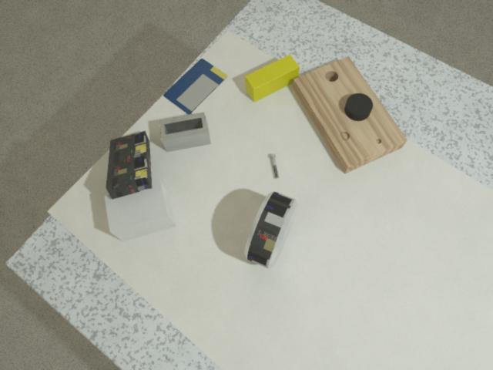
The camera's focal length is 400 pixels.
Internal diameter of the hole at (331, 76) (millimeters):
18
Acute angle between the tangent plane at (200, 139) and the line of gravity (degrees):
0
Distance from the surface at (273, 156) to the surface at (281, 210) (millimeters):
125
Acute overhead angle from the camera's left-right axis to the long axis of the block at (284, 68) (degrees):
29
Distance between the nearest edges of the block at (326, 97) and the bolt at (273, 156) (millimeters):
70
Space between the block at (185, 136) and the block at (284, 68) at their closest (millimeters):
74
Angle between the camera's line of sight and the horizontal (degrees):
68
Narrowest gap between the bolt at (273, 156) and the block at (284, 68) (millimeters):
89
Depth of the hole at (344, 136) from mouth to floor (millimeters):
4
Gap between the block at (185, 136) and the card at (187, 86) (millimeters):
21
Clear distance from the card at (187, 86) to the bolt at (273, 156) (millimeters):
132
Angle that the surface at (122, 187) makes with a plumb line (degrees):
30
